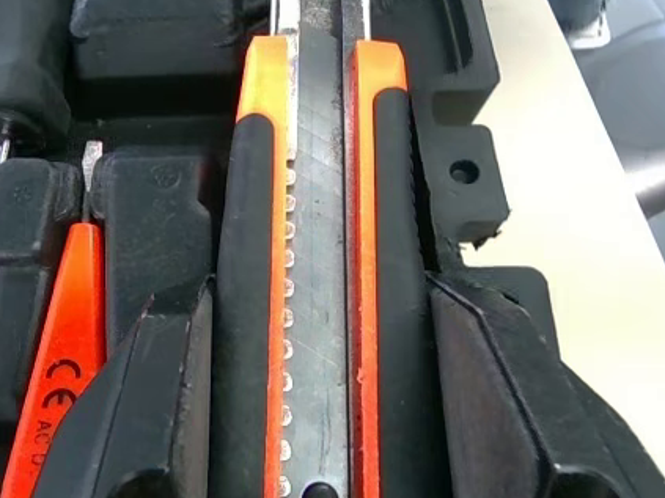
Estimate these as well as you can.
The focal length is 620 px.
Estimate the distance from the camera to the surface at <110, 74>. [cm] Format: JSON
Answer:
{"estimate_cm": 12.9}
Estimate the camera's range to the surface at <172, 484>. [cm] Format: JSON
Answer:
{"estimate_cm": 5.7}
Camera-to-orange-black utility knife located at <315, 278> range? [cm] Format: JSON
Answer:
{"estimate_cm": 9.8}
